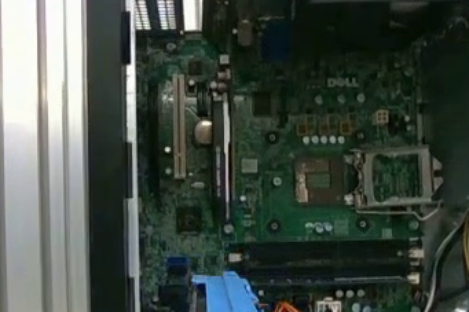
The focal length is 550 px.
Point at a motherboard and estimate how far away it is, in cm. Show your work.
Location: (286, 175)
Edge pixels: (286, 59), (286, 300)
Size in the image = 300 - 59 = 241 px
Actual size ≈ 20.1 cm
Depth = focal length × actual size / size in the image = 550 × 20.1 / 241 = 45.9 cm
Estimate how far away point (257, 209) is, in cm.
45.8
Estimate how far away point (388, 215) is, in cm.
45.7
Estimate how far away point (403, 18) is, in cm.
34.9
